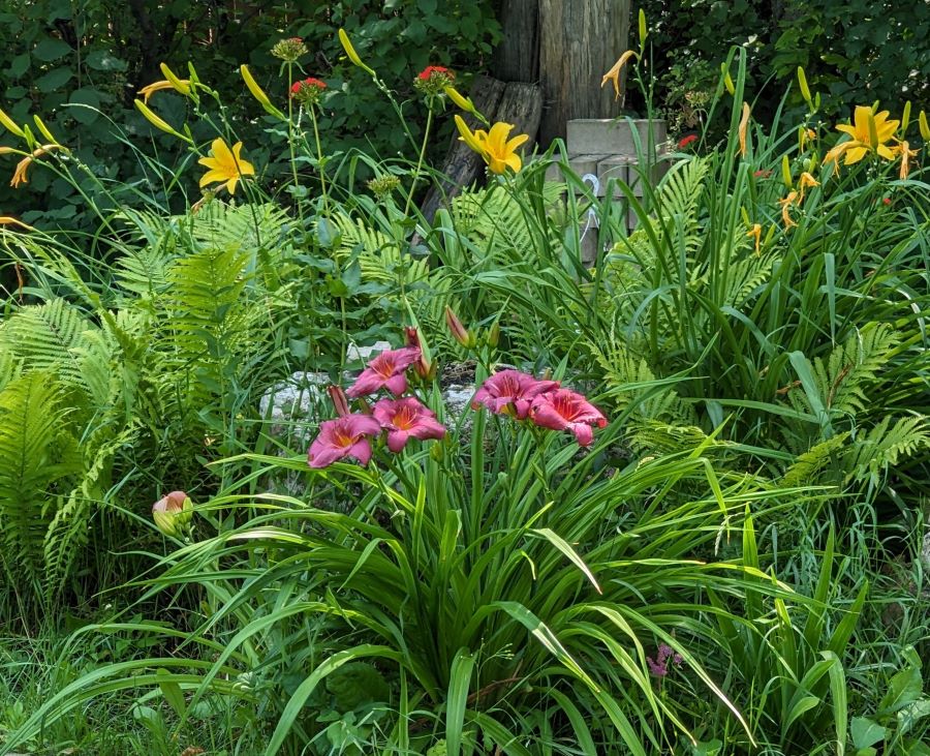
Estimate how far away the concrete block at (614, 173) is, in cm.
424.2
